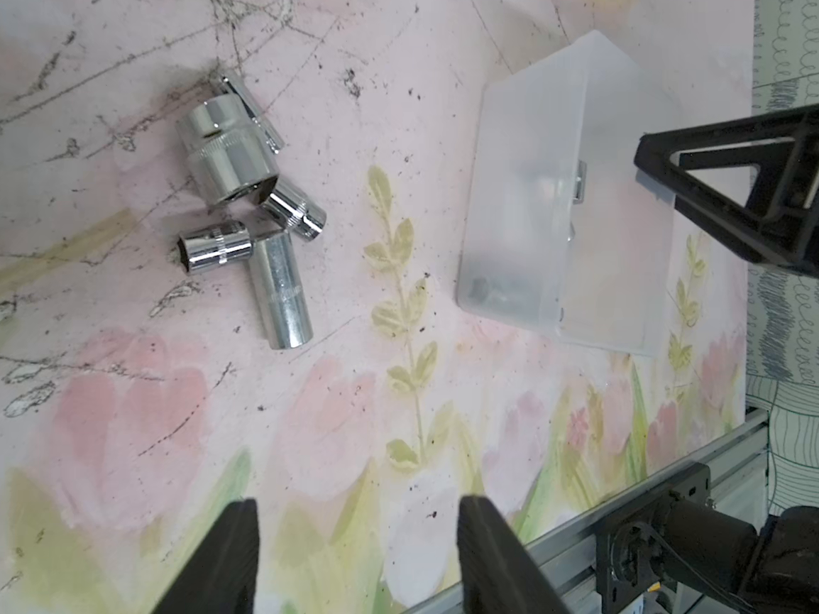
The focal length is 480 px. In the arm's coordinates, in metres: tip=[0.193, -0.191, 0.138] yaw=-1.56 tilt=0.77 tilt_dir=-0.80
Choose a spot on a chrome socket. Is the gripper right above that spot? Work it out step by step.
Chrome socket: pixel (218, 245)
Spot straight below the gripper: (184, 398)
Offset right in the picture ≈ 0.007 m
Offset up in the picture ≈ 0.058 m
Picture right, in the arm's axes = (cos(yaw), sin(yaw)) = (cos(-1.56), sin(-1.56)) = (0.011, -1.000)
Picture up, in the arm's axes = (-sin(yaw), cos(yaw)) = (1.000, 0.011)
Move = offset right * picture right + offset up * picture up = 0.007 * (0.011, -1.000) + 0.058 * (1.000, 0.011) = (0.058, -0.006) m
New position = tip + move = (0.193, -0.191) + (0.058, -0.006) = (0.251, -0.197) m
Length of the move = sqrt(0.058^2 + (-0.006)^2) = 0.058 m
Lined up (within 0.02 m)? 0.058 >= 0.02, so no
